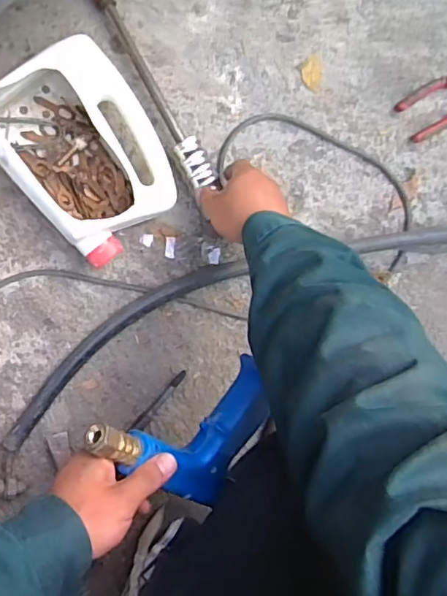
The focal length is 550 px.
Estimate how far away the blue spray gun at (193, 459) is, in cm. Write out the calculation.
Endpoints: (85, 450), (257, 368)
Actual span ≈ 18.0 cm
Apparent span = √((257 − 85)² + (450 − 368)²) = 191 px
Depth = focal length × actual span / apparent span = 550 × 18.0 / 191 = 51.8 cm
